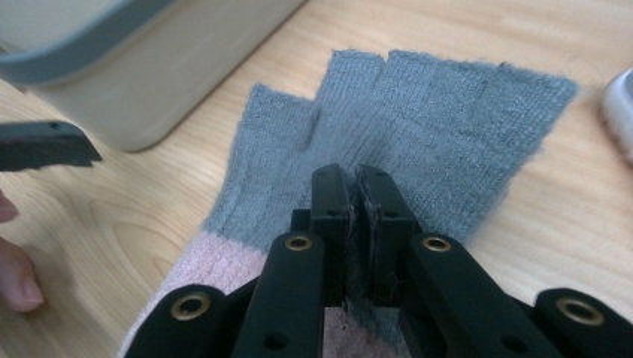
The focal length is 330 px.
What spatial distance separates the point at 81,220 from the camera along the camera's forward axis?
205mm

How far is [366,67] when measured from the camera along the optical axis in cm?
16.5

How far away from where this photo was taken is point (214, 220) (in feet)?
0.500

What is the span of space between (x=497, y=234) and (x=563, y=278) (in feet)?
0.110

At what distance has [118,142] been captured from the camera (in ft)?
0.691

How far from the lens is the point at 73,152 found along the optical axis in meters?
0.143

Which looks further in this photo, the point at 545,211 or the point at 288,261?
the point at 545,211

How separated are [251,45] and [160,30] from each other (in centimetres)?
8.4

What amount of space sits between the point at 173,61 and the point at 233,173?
0.097 meters

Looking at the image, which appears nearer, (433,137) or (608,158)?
(433,137)

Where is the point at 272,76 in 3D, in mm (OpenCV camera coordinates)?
(-33, -78, 247)

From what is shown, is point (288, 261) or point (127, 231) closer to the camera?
point (288, 261)

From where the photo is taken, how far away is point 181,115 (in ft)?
0.752

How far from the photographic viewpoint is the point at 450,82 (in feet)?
0.472

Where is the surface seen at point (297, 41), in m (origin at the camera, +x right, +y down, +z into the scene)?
(-0.015, -0.112, 0.264)

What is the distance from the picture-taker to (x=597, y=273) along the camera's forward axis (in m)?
0.155

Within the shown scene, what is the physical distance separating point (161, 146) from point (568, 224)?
0.251 meters

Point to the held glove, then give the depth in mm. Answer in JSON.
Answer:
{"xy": [381, 124], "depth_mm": 143}
